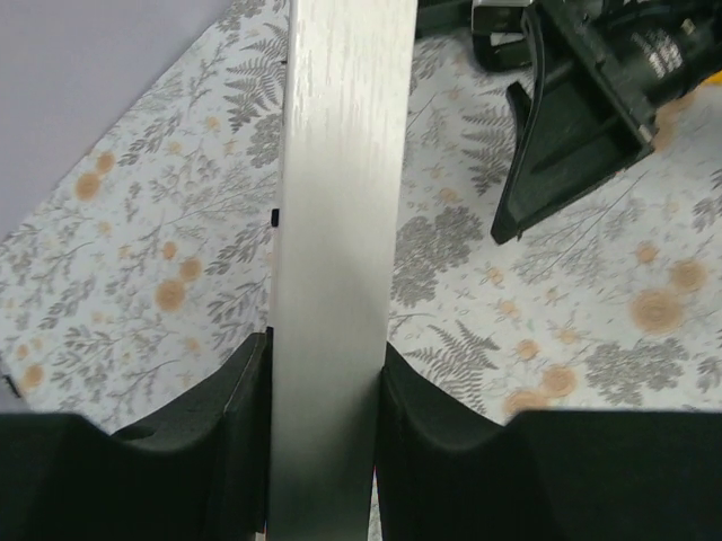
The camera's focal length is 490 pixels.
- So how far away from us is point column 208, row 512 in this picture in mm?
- 71 mm
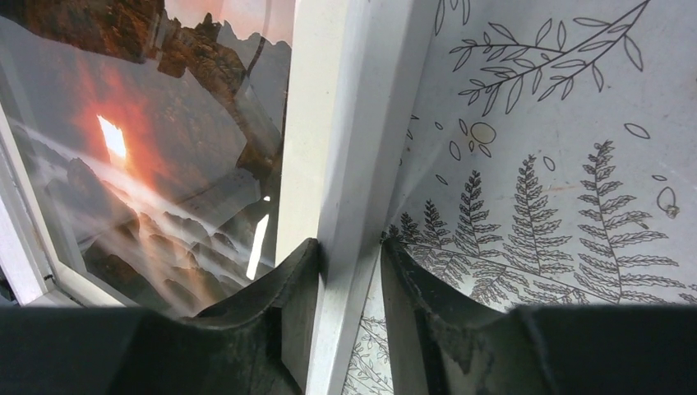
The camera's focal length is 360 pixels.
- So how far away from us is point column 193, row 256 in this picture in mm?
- 225 mm
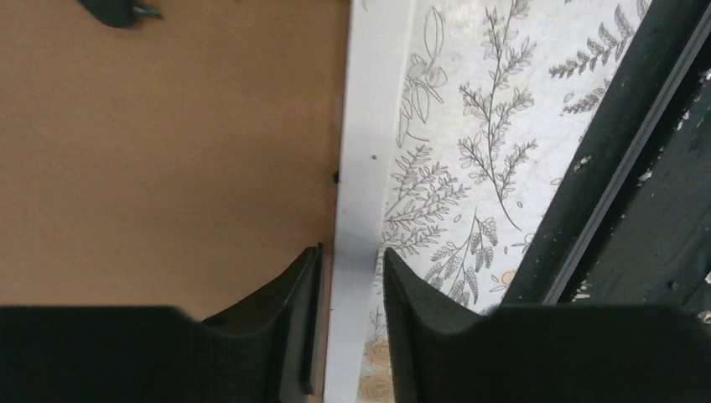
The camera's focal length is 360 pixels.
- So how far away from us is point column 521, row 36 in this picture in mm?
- 157 mm
